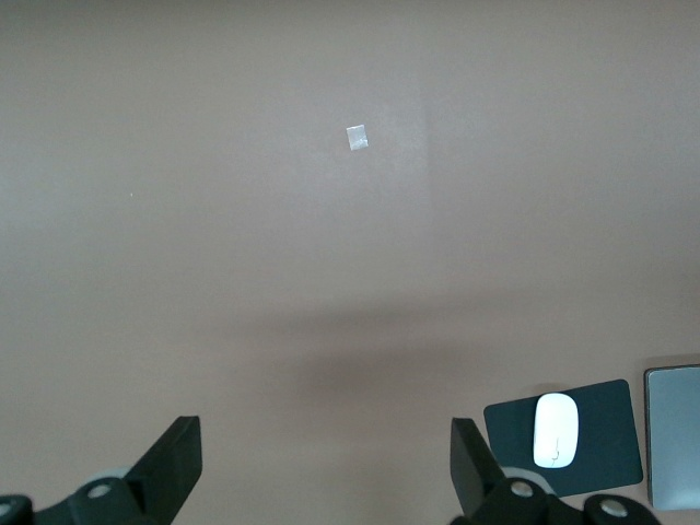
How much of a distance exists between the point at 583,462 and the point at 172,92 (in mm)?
773

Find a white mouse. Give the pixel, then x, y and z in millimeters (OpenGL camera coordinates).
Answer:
(557, 430), at (282, -226, -583)

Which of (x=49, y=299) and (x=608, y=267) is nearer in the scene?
(x=608, y=267)

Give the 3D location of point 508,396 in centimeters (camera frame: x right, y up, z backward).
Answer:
(22.4, -18.7, -61.1)

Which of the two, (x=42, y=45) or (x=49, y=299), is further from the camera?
(x=49, y=299)

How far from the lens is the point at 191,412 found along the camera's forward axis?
63.7cm

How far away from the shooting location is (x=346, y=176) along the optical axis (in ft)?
1.88

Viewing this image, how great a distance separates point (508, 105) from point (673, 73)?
0.21 m

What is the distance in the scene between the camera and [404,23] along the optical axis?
0.54 m

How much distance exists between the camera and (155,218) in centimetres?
59.5

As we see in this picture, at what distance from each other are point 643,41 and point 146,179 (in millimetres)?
674

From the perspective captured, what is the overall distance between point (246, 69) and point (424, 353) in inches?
18.03

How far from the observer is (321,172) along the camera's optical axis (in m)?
0.57

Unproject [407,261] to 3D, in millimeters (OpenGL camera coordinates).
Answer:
(75, 7, -588)

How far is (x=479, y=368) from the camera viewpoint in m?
0.61

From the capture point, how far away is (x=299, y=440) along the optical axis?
63.7cm

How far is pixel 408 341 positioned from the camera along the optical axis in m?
0.61

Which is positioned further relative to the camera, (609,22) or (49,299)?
(49,299)
